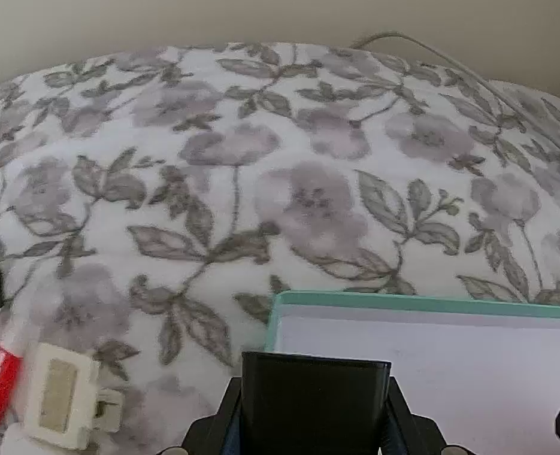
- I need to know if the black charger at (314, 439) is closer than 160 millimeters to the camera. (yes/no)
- yes
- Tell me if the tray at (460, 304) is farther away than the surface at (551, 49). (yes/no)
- no
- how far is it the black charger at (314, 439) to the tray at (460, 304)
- approximately 127 millimeters
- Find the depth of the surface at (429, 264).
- approximately 221 millimeters
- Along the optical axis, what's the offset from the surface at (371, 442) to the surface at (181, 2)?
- approximately 252 millimeters
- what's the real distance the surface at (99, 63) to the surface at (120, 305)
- approximately 293 millimeters
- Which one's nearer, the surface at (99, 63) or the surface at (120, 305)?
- the surface at (120, 305)
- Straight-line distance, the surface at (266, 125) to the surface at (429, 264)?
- approximately 159 millimeters
